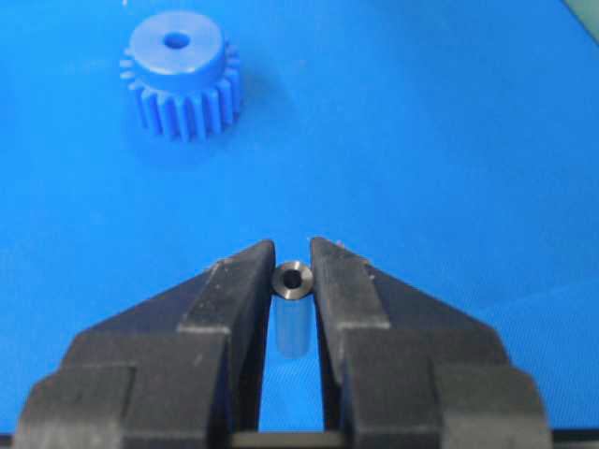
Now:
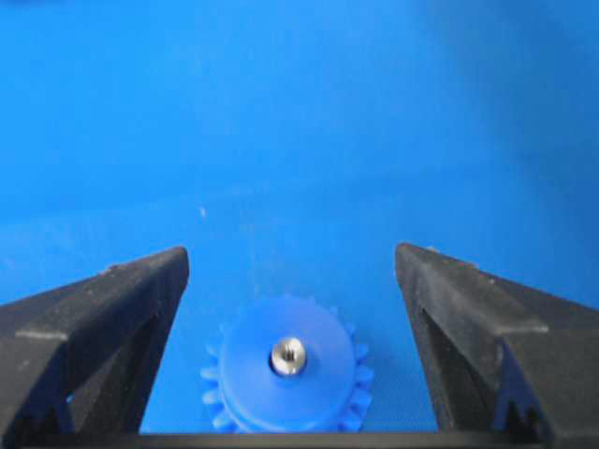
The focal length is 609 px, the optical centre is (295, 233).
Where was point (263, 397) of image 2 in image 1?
[154, 60]
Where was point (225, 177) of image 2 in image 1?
out of view
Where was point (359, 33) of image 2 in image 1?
out of view
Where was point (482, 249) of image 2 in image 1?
[319, 21]
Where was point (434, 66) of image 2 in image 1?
out of view
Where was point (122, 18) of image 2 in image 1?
out of view
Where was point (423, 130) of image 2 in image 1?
out of view
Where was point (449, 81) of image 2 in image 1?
out of view
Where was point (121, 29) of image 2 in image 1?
out of view
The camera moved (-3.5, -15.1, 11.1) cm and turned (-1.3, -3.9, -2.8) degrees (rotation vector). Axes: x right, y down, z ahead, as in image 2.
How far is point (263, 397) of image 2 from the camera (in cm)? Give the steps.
In image 1: (154, 60)
Lens distortion: small
With the camera's turn undone = (154, 60) rotated by (1.3, 3.9, 2.8) degrees = (205, 42)
Disparity in y = 42 - 397 = -355 px
Pixels from centre = 42 - 233 = -191 px
Depth = (focal length · move down - pixels from centre · move ahead) / disparity = (609 · (-15.1) - (-191) · 11.1) / (-355) = (-9195.9 - (-2120.1)) / (-355) = -7075.8 / (-355) = 19.9 cm
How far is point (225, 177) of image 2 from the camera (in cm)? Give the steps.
In image 1: out of view, so can't triangulate
Depth ≈ 29.8 cm
